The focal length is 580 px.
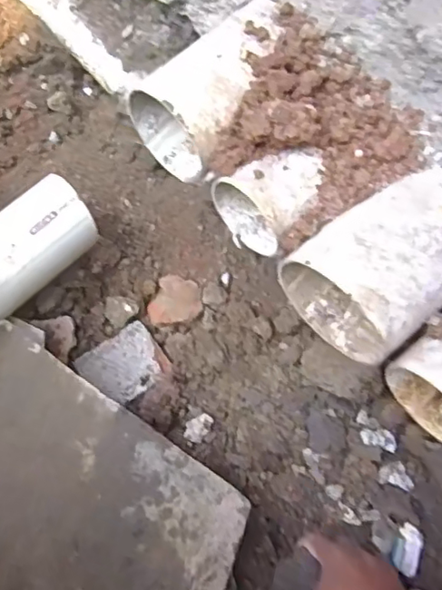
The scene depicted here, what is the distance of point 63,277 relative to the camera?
835 mm

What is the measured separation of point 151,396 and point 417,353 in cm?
35.6

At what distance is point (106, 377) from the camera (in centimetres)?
78.8

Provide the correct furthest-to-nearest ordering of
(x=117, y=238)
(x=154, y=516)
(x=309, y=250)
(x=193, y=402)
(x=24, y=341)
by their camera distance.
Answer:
(x=117, y=238)
(x=193, y=402)
(x=24, y=341)
(x=154, y=516)
(x=309, y=250)

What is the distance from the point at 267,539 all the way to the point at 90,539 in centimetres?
18.6

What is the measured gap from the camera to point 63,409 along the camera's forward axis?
2.177 ft

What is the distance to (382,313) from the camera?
19.33 inches

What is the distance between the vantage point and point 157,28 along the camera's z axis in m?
0.85

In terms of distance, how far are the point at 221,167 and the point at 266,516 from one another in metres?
0.39

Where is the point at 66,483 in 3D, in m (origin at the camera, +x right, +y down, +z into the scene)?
(-0.172, 0.203, 0.630)

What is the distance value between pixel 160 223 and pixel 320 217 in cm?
39.5

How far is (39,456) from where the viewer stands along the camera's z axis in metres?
0.64

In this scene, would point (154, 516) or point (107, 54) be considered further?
point (107, 54)

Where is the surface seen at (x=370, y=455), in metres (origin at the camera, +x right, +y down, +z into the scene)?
(0.157, 0.173, 0.705)

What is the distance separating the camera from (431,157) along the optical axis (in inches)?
21.09

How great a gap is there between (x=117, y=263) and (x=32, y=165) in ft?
0.77

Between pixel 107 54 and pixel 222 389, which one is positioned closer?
pixel 222 389

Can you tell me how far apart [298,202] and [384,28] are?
0.17 meters

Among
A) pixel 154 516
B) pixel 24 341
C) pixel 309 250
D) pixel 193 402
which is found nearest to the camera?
pixel 309 250

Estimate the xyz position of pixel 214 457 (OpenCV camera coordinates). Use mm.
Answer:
(-15, 189, 715)

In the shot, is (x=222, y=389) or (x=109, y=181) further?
(x=109, y=181)

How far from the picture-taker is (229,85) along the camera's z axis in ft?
1.76

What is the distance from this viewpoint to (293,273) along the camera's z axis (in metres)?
0.57
